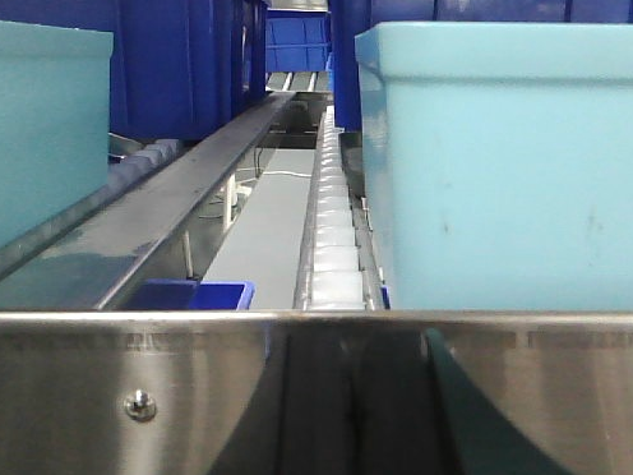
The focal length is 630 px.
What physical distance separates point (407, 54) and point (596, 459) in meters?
0.148

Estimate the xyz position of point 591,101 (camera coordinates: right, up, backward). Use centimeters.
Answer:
(8.9, 4.4, -20.0)

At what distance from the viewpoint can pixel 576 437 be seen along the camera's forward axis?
213 millimetres

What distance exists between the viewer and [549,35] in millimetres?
191

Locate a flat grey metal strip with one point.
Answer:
[162, 212]

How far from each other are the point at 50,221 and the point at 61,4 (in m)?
0.323

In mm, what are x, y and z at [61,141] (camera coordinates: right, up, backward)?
(-148, 57, -378)

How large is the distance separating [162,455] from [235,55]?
566 millimetres

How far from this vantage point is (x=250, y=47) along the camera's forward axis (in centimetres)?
80.7

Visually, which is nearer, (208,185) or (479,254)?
(479,254)

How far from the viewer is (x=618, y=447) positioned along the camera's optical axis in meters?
0.212

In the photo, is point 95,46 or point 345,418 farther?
point 95,46

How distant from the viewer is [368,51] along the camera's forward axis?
0.867 ft

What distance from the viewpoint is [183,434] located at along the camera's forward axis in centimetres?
20.9

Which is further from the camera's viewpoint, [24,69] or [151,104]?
[151,104]

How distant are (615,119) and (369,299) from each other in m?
0.145

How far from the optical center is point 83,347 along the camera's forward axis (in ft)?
0.695

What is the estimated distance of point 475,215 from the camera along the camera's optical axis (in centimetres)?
21.7
